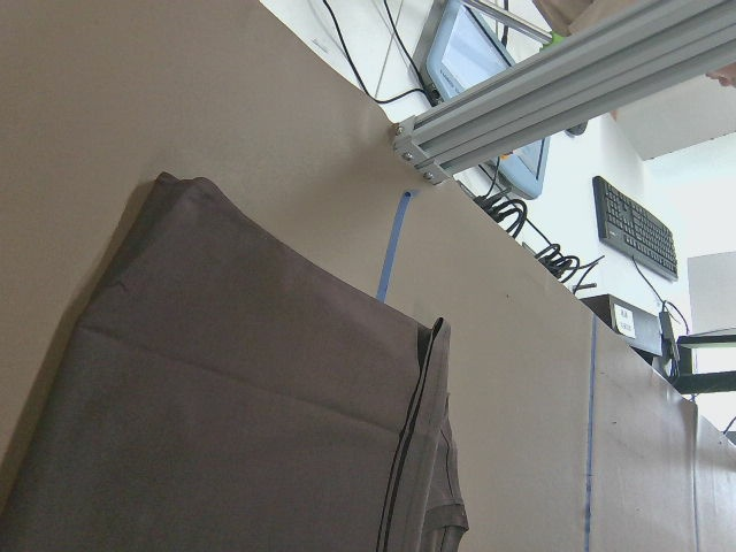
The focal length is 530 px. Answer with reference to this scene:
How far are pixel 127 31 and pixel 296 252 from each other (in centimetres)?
18.4

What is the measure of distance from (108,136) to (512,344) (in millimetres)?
451

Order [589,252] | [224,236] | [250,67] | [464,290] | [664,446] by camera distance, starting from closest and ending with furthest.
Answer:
[224,236] < [250,67] < [464,290] < [664,446] < [589,252]

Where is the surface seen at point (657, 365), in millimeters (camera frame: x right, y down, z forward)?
(564, 168, 1044)

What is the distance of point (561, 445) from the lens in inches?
25.00

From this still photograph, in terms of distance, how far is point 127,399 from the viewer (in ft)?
0.985

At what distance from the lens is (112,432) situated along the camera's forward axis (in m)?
0.292

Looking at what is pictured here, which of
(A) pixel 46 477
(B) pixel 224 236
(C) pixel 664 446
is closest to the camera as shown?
(A) pixel 46 477

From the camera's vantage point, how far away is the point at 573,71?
1.295 feet

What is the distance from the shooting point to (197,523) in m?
0.315

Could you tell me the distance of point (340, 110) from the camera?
474mm

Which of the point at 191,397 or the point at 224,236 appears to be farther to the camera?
the point at 224,236

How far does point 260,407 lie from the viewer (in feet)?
1.181

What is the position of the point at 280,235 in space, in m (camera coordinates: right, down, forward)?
(-0.066, -0.033, 0.401)

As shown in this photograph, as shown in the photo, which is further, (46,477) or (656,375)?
(656,375)

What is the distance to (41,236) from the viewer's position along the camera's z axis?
28.8cm

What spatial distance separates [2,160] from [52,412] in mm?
135

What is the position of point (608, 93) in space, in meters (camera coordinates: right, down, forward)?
(0.181, -0.139, 0.402)

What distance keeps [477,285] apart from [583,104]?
22.0cm

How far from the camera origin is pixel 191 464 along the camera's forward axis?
1.047ft

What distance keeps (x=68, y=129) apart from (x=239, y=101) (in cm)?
12.8

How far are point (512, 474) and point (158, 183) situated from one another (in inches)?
17.29

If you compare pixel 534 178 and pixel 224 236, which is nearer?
pixel 224 236
